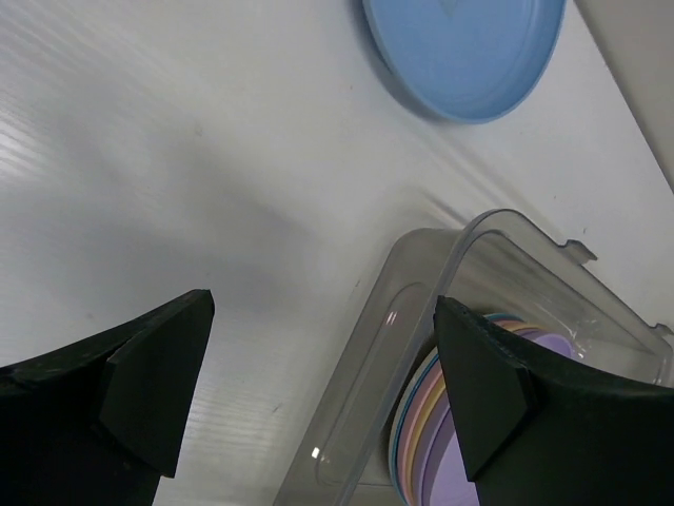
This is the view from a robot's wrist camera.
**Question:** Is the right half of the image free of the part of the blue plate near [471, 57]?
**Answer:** no

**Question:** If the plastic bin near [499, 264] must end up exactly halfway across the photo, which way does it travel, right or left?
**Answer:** left

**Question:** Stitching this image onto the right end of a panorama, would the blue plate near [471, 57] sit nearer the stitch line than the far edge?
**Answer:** no

